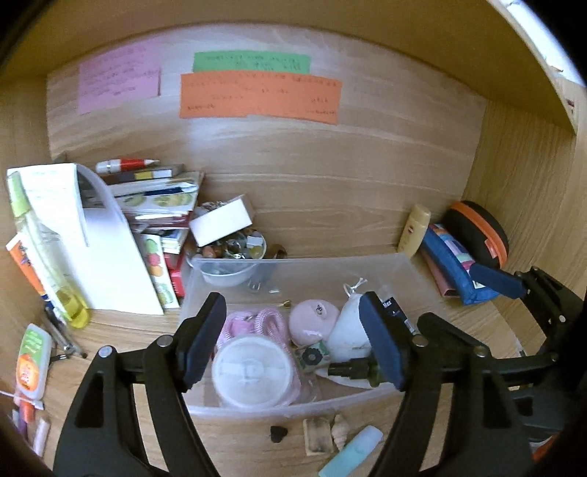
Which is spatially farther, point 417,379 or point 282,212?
point 282,212

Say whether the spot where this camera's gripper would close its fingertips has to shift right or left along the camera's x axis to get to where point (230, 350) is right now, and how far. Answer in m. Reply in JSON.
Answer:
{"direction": "left", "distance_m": 0.049}

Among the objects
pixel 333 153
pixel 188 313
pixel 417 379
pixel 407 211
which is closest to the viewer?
pixel 417 379

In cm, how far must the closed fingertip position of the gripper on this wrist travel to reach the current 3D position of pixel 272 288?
15.3

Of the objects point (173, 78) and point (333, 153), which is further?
point (333, 153)

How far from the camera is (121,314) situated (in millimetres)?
223

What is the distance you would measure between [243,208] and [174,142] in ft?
0.443

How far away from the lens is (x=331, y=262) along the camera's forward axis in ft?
0.822

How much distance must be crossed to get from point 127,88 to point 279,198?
0.276 meters

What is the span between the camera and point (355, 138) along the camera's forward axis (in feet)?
0.951

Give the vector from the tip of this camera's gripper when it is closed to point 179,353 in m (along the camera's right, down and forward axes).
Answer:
(-0.041, 0.007, -0.064)

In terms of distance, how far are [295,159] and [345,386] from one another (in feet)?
0.936

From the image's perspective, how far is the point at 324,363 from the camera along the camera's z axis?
187 millimetres

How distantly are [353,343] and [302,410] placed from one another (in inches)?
3.70

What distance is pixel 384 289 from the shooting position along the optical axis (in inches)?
11.57

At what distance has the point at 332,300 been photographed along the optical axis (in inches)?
11.51

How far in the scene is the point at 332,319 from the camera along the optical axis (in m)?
0.216

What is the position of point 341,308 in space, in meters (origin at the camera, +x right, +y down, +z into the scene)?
(0.062, 0.093, 0.283)

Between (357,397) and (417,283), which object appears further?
(417,283)

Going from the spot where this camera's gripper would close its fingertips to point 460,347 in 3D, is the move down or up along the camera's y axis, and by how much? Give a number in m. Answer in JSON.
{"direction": "down", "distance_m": 0.024}

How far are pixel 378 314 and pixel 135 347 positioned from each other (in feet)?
0.859

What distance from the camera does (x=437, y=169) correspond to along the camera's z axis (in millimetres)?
338

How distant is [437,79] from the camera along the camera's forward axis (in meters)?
0.239

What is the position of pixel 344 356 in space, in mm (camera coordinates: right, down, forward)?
(49, 114, 192)

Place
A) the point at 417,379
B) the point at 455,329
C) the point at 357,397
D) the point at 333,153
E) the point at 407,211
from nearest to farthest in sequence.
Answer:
the point at 417,379 → the point at 455,329 → the point at 357,397 → the point at 333,153 → the point at 407,211

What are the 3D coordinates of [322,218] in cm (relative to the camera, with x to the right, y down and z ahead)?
(4.5, -3.1, 35.4)

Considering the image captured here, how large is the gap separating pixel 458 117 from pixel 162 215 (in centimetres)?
46.9
